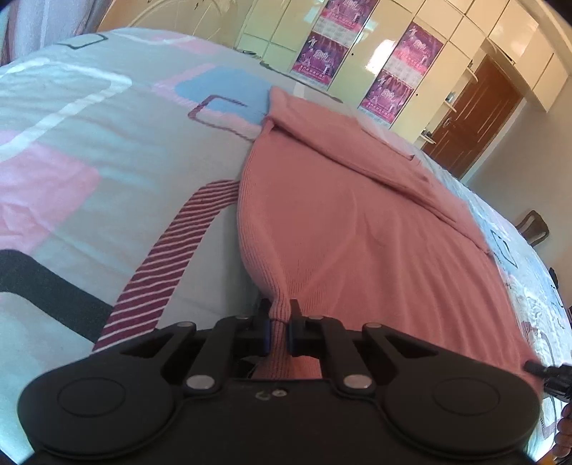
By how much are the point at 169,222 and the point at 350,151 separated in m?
0.281

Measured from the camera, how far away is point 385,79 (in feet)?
6.768

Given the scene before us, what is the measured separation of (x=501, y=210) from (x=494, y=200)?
176 mm

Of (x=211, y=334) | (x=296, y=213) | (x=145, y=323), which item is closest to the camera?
(x=211, y=334)

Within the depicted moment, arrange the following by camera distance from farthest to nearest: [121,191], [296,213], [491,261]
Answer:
1. [491,261]
2. [296,213]
3. [121,191]

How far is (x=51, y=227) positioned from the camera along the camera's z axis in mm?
119

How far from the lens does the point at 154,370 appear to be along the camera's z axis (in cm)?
6.1

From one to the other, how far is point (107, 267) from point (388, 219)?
0.867 ft

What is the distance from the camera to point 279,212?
0.674ft

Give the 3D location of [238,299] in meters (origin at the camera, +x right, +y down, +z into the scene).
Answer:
(-0.023, 0.032, 0.148)

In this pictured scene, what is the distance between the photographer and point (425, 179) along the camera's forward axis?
1.498ft

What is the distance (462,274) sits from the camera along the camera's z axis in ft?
0.932

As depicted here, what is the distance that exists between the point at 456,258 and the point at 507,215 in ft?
10.047

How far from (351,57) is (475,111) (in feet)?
5.964

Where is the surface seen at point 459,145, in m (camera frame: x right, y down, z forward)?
(2.328, -1.261, 2.740)

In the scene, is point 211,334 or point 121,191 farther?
point 121,191

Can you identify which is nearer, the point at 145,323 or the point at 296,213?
the point at 145,323

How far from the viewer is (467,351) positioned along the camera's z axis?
19.6cm

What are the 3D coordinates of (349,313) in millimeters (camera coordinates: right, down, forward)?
(46, 47, 168)

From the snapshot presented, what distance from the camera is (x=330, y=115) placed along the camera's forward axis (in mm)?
438

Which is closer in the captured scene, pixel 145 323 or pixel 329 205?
pixel 145 323

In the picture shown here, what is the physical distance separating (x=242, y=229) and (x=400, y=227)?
191 mm

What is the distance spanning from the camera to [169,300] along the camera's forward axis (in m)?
0.131
